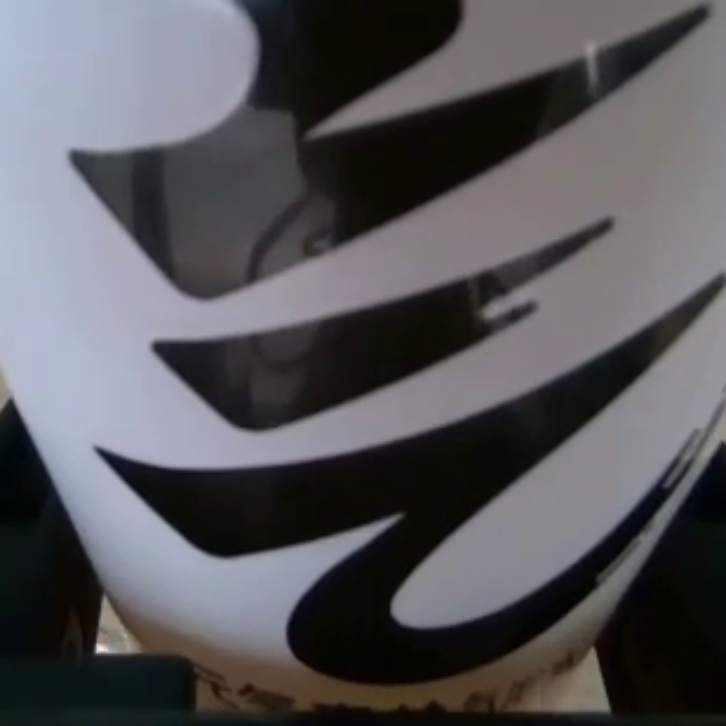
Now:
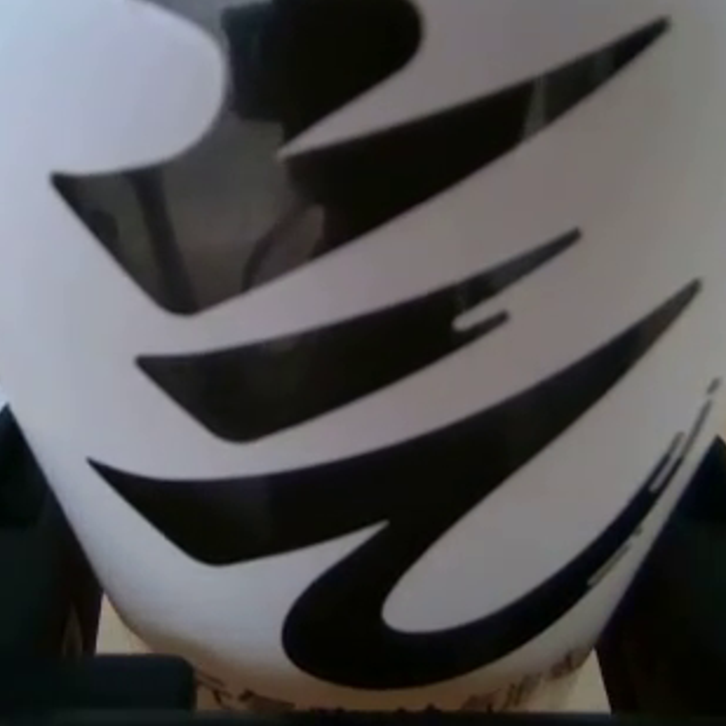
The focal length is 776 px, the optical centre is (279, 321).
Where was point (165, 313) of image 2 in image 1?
moved
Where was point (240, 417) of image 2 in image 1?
moved
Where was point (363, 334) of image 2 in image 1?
moved
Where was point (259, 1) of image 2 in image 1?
moved
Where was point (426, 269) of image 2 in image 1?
moved
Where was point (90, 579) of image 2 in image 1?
on the gripper
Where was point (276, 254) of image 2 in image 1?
moved
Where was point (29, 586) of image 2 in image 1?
on the gripper
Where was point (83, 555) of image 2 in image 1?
on the gripper
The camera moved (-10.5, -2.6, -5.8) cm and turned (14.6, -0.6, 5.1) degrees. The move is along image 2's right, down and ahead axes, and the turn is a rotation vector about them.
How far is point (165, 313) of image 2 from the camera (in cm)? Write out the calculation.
Same point in image 1: it moved, so can't triangulate
Depth ≈ 5.5 cm
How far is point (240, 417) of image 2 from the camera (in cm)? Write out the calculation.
Same point in image 1: it moved, so can't triangulate
Depth ≈ 5.8 cm
